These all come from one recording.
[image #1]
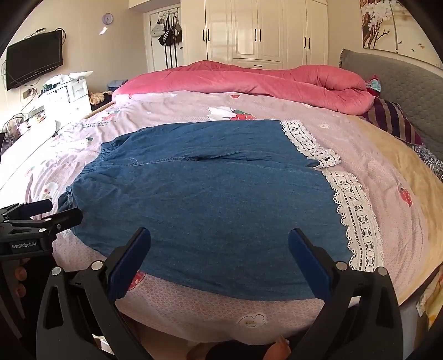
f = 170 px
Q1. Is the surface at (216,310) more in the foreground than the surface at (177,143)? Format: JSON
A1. {"estimate": true}

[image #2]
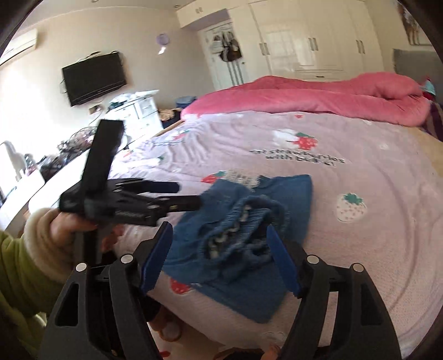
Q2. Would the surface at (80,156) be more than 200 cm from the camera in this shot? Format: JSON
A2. {"estimate": false}

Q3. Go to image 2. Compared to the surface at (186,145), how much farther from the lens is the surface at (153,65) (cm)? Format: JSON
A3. {"estimate_cm": 119.6}

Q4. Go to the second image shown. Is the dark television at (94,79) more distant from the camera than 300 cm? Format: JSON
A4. {"estimate": false}

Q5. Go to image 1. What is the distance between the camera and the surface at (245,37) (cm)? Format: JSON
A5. {"estimate_cm": 186.1}

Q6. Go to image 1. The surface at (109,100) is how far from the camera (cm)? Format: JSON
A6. {"estimate_cm": 145.8}

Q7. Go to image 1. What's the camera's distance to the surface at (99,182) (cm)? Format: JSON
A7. {"estimate_cm": 23.0}

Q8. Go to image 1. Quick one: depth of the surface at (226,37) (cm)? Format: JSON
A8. {"estimate_cm": 189.4}

